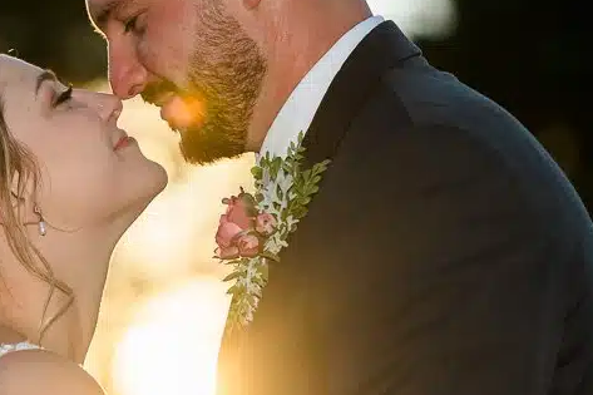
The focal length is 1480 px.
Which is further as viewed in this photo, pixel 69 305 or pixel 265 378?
pixel 69 305

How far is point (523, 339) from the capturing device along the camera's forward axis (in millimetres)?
2801

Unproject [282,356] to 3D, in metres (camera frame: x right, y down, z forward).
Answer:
(-0.03, 0.34, 3.19)

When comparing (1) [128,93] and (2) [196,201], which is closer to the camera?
(1) [128,93]

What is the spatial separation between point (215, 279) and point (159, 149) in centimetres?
310

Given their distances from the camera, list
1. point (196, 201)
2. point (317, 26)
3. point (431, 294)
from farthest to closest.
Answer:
point (196, 201) > point (317, 26) > point (431, 294)

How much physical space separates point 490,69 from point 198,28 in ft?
104

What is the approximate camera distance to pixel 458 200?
2898mm

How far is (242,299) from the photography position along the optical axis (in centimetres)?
342

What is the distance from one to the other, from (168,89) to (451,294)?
135 cm

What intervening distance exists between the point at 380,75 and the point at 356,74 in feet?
0.21

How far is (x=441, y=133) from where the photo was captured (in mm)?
3008

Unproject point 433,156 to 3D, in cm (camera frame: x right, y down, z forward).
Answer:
(27, -8, 299)

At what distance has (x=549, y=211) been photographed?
292 centimetres

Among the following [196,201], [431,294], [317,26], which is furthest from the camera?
[196,201]

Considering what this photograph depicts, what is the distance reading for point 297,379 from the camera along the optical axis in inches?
123

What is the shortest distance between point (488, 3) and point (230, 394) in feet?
107

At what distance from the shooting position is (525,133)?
3.13 meters

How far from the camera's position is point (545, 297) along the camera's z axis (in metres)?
2.86

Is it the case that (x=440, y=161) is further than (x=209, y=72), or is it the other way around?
(x=209, y=72)

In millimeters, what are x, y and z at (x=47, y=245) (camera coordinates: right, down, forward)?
(-669, 127, 3935)

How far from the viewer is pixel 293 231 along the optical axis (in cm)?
327

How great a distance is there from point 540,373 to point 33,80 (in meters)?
1.76
